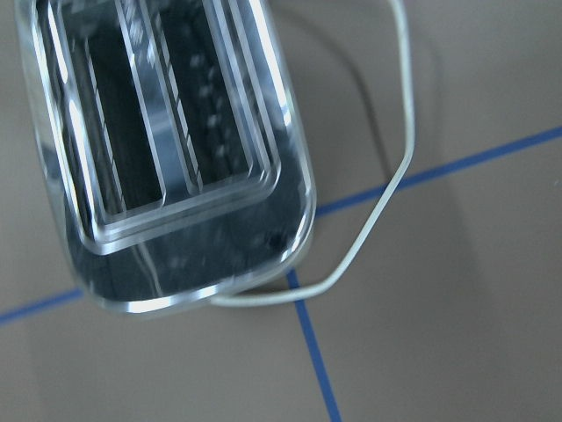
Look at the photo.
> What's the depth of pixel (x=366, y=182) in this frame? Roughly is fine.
approx. 466 mm
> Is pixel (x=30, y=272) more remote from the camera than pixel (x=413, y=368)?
yes
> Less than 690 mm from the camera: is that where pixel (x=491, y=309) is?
yes
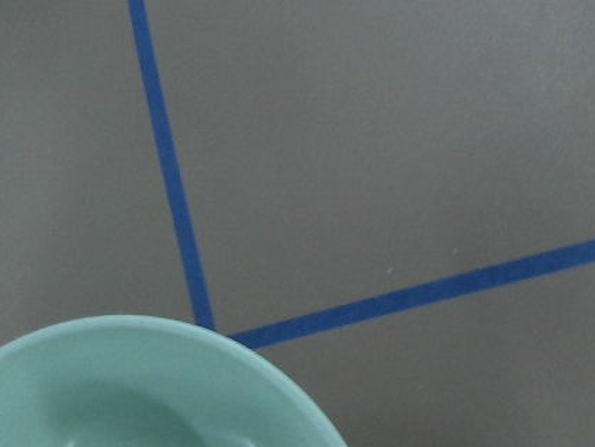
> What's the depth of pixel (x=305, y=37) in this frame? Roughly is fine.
approx. 346 mm
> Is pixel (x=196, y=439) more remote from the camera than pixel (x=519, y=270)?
no
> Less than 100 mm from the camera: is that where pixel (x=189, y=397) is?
no
